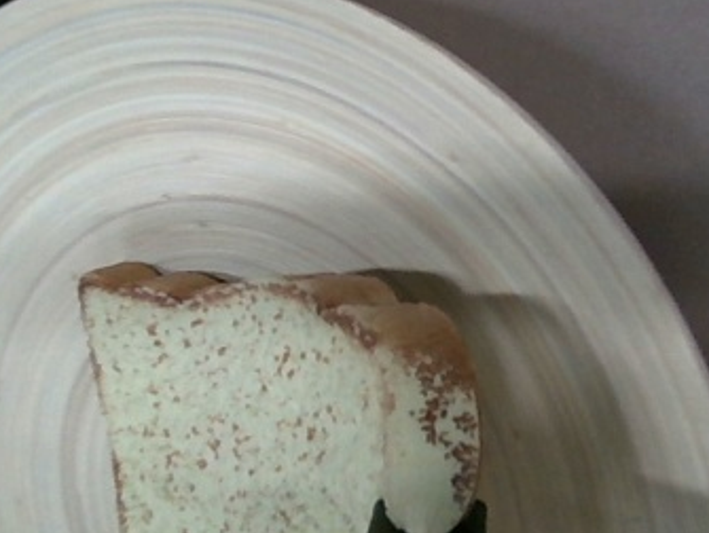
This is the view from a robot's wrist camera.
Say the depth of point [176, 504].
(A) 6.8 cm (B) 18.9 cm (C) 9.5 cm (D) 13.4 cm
B
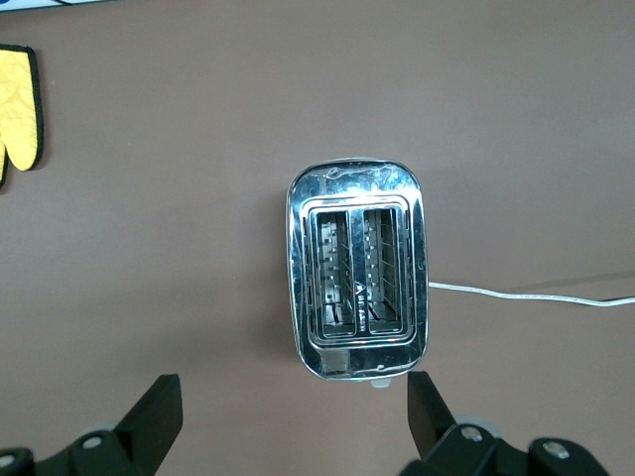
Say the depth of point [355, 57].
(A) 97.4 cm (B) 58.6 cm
B
